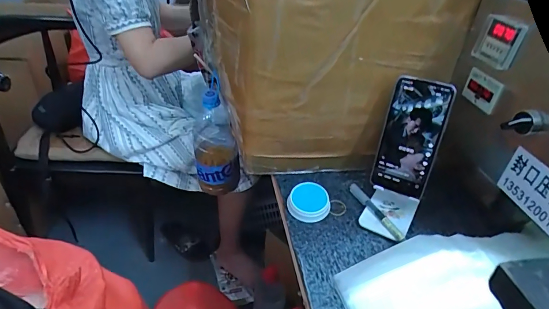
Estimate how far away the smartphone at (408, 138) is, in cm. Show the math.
Edges: (428, 80), (394, 192)
Real size parallel to the image plane: about 16.3 cm
Apparent size = sqrt((428 - 394)^2 + (192 - 80)^2) = 117 px
Focal length: about 350 px
Depth = focal length * real size / apparent size = 350 * 16.3 / 117 = 48.8 cm
